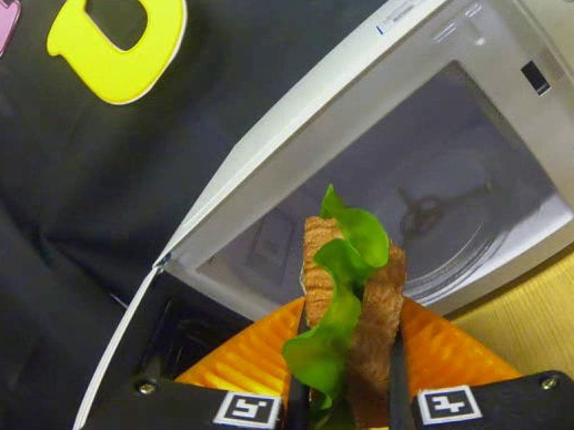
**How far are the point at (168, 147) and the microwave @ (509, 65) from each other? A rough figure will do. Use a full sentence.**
Going straight from the point at (168, 147) to the microwave @ (509, 65) covers 57 cm.

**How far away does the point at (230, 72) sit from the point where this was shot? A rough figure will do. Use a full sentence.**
The depth of the point at (230, 72) is 51 cm.

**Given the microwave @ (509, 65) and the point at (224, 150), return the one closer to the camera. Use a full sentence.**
Measured from the camera, the closer of the microwave @ (509, 65) and the point at (224, 150) is the microwave @ (509, 65).

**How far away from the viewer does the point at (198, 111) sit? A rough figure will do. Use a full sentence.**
In camera coordinates, the point at (198, 111) has a depth of 56 cm.

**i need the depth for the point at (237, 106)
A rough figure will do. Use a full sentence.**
The distance from the camera to the point at (237, 106) is 54 cm.

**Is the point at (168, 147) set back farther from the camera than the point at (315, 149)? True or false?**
true

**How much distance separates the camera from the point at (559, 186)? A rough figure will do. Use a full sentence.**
Judging by eye, the point at (559, 186) is 20 cm from the camera.

